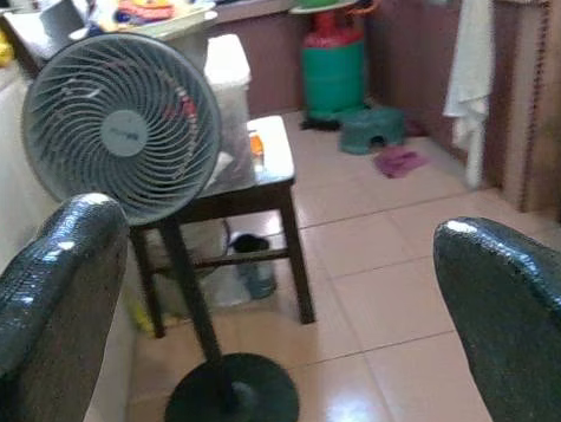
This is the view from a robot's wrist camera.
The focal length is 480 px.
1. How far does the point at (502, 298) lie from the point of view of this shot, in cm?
About 8.0 centimeters from the camera.
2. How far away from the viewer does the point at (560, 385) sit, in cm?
Roughly 6.7 centimeters from the viewpoint.
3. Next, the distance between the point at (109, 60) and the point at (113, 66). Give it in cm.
I'd say 0.9 centimeters.
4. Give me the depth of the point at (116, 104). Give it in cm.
The point at (116, 104) sits about 58.1 centimeters away.
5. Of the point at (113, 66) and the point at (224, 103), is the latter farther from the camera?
yes
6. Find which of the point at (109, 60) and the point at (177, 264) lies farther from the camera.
The point at (177, 264), it's more distant.
